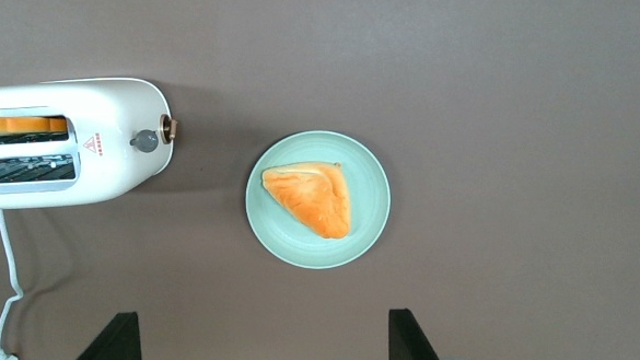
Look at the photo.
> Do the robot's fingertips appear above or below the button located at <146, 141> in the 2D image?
Below
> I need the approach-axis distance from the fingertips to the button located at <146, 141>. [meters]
About 0.295 meters
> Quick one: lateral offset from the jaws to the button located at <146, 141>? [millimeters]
148 millimeters to the left
